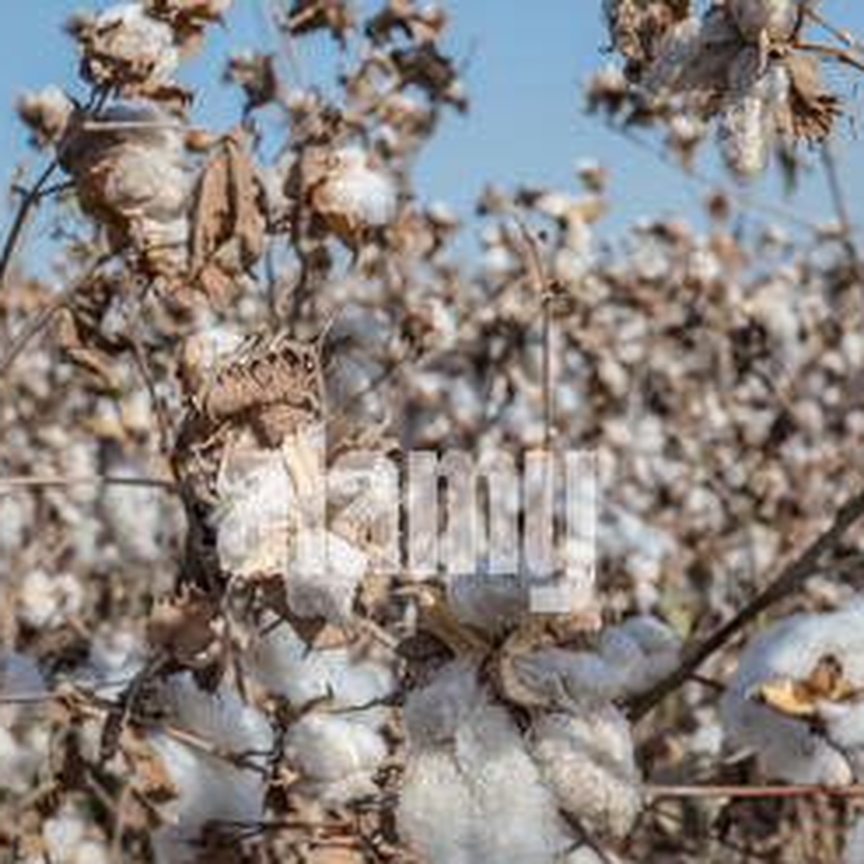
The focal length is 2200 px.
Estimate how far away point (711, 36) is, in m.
0.569
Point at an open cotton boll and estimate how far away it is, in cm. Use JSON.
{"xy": [480, 820], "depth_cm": 55.6}
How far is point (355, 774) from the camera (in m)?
0.669
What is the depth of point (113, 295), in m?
0.750
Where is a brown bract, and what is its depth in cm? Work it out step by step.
Pixel: (225, 215)
Edges: (218, 292), (232, 131)
Size in pixels = sqrt((232 - 218)^2 + (292 - 131)^2) = 162 px
Real size ≈ 4.7 cm
Distance = focal length * real size / size in pixels = 2200 * 4.7 / 162 = 63.8 cm
